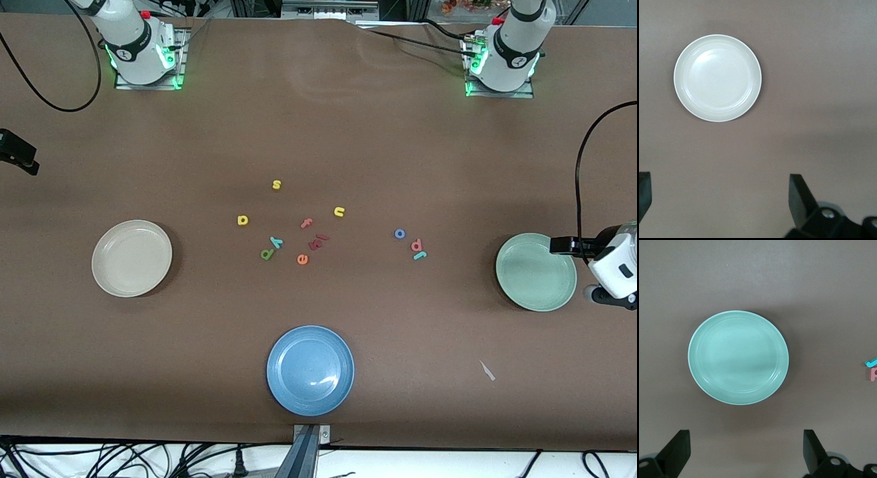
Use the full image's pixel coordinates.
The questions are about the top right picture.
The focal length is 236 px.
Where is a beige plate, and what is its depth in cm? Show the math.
Pixel: (717, 78)
Edge pixels: (674, 78), (761, 78)
Size in pixels = 761 - 674 = 87 px
True size ≈ 20.1 cm
Distance = focal length × true size / size in pixels = 236 × 20.1 / 87 = 54.5 cm
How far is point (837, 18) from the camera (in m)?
0.535
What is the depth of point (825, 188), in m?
0.590
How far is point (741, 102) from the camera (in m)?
0.555
